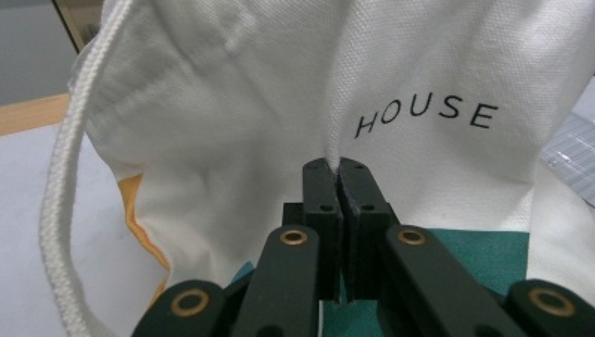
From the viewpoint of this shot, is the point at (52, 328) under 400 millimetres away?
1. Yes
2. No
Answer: 1.
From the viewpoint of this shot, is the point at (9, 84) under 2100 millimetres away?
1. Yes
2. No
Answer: 1.
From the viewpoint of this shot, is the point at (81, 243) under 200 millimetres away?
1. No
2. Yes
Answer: 1.
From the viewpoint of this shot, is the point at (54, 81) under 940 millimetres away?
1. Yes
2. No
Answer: 2.
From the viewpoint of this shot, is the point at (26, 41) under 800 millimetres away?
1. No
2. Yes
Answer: 1.
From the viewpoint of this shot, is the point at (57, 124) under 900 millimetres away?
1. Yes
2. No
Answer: 1.
